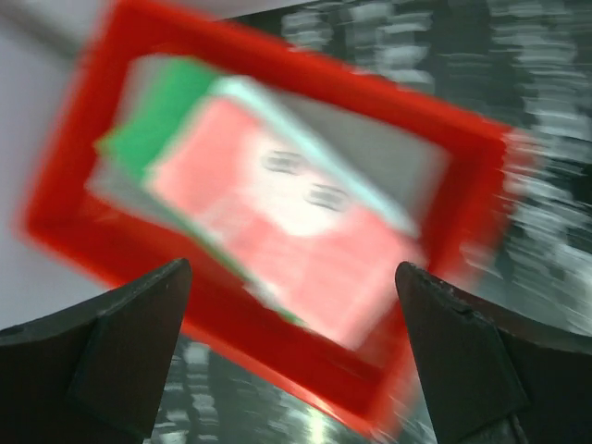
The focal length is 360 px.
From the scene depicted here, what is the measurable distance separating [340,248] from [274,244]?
0.060 m

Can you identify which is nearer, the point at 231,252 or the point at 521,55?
the point at 231,252

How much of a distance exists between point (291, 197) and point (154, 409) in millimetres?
235

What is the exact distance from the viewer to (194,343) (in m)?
0.429

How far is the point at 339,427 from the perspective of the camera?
396mm

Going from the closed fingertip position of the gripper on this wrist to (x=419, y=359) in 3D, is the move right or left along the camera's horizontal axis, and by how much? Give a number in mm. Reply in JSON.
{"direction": "right", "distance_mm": 44}

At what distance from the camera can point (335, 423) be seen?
15.61 inches

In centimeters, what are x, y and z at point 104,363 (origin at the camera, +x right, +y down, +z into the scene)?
(-4.6, 3.3, 8.5)

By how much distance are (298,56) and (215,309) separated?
268 mm

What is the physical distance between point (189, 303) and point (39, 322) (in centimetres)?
30.4

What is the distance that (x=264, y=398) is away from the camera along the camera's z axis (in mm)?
412

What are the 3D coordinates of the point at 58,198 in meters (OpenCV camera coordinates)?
(-0.274, -0.031, 0.410)

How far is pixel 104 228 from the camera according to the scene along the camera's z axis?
1.427 ft

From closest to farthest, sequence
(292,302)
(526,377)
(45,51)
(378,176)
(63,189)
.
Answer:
(526,377) < (292,302) < (378,176) < (63,189) < (45,51)

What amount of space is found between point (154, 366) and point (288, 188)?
236 millimetres

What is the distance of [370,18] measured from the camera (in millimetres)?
404

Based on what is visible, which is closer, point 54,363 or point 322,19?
point 54,363

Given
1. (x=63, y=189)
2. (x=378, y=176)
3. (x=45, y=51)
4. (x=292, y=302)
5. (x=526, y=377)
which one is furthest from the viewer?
(x=45, y=51)

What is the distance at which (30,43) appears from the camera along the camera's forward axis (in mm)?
429

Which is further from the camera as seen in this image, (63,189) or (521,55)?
(63,189)

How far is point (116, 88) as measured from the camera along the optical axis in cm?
41.7

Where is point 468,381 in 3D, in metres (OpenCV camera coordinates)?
(0.042, 0.038, 0.088)

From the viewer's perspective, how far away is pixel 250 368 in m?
0.335

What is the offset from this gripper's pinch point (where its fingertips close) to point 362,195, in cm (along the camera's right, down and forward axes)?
(5.9, -4.6, 17.2)

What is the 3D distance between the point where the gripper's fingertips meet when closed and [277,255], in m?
0.179

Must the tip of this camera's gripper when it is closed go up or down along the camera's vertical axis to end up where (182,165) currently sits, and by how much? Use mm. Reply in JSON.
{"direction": "up", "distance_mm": 78}

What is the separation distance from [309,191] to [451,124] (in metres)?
0.139
